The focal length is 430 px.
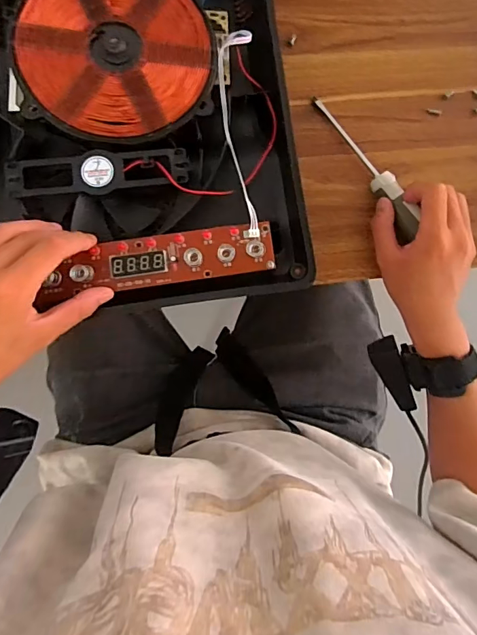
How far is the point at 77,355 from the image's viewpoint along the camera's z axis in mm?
576

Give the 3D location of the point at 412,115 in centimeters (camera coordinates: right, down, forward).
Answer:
(17.1, -20.1, 37.8)

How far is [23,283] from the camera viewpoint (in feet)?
0.95

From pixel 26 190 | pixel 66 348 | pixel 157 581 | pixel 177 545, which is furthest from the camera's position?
pixel 66 348

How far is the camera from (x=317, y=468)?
403 mm

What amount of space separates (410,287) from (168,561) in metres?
0.26

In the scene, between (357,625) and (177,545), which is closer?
(357,625)

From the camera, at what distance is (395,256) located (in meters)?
0.36

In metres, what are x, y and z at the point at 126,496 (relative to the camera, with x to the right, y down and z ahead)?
(-0.074, 0.116, 0.333)

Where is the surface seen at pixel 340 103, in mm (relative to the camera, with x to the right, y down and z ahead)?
(99, -209, 376)

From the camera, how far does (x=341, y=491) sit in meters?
0.37

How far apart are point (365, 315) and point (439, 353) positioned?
0.626 feet

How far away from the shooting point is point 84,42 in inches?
12.97

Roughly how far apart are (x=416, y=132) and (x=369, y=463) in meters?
0.37

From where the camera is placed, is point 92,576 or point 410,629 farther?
point 92,576

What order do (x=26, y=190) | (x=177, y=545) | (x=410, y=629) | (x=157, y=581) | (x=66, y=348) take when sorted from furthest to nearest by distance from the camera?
(x=66, y=348) → (x=26, y=190) → (x=177, y=545) → (x=157, y=581) → (x=410, y=629)

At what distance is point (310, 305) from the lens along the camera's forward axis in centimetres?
54.9

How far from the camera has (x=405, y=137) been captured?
37.8cm

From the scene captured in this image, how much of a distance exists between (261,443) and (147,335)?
226 millimetres

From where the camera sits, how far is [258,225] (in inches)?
13.47

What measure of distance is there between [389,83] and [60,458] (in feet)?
1.75

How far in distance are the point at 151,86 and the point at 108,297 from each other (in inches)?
6.86

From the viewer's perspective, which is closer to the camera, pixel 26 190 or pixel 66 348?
pixel 26 190
